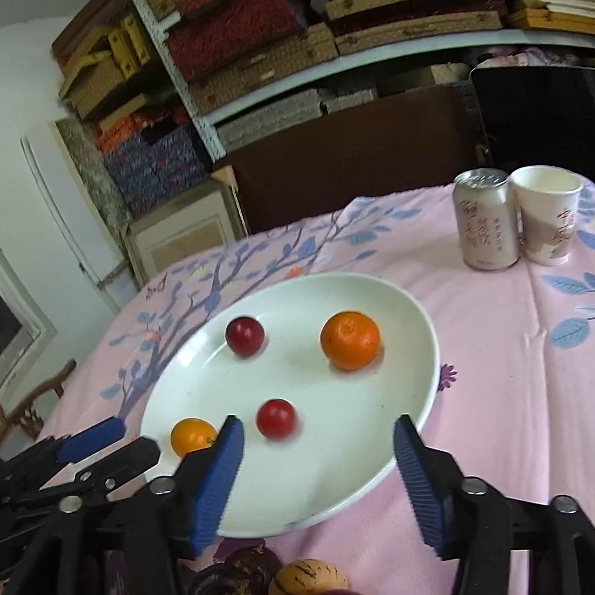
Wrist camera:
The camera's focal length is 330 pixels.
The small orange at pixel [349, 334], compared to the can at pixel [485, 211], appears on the left side in the image.
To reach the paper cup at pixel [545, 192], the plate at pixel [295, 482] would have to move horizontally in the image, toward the right.
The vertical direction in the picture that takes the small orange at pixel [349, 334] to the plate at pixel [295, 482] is down.
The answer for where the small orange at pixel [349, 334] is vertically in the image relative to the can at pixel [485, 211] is down.
